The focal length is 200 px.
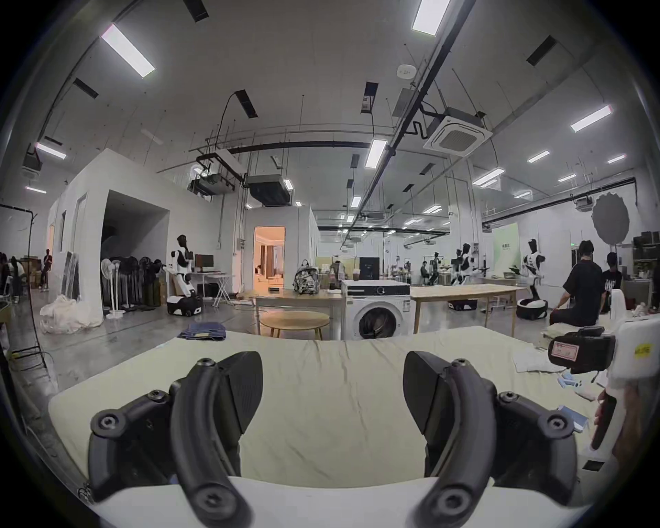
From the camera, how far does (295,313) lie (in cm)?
224.5

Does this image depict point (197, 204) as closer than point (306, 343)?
No

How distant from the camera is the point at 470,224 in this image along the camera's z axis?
229.38 inches

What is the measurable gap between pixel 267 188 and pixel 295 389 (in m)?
5.707

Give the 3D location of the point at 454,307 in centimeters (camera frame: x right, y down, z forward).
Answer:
(287.0, 100.1, 389.4)

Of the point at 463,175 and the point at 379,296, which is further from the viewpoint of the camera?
the point at 463,175

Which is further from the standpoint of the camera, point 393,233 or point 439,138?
point 393,233

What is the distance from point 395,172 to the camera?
25.785 ft

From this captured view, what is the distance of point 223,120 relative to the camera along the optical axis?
14.201 feet

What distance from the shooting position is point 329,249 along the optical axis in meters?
8.656

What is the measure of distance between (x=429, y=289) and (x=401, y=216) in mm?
7375

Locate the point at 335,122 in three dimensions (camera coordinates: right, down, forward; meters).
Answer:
(0.147, -4.233, 4.864)

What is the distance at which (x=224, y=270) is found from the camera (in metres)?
5.737

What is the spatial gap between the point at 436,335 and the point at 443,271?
20.558ft

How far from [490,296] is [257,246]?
707.1 cm

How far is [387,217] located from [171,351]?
30.300 feet

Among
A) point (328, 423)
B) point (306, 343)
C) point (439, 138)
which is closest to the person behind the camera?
point (328, 423)

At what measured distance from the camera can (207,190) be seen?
5193 mm

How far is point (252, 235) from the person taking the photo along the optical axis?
659.1 centimetres

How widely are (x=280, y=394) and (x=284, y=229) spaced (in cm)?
647.1

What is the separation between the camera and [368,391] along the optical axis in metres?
0.585

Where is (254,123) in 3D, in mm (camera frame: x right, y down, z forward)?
(-2328, -4335, 4711)

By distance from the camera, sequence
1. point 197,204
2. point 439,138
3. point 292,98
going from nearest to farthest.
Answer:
point 439,138, point 292,98, point 197,204
